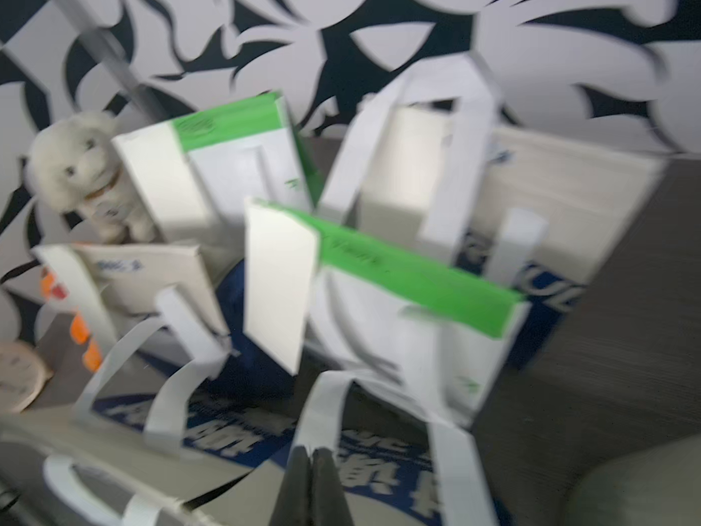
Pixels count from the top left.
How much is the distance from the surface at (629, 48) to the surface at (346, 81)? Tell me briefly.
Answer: approx 37.1 cm
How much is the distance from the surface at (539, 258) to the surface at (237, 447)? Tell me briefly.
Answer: approx 27.4 cm
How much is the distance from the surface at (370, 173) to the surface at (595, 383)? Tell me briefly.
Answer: approx 33.6 cm
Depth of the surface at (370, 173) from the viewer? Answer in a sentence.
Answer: Its depth is about 27.1 cm.
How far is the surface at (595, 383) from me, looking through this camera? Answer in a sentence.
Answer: That's 39.0 cm.
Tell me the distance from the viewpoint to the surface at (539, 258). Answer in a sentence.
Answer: The depth is 25.9 cm.
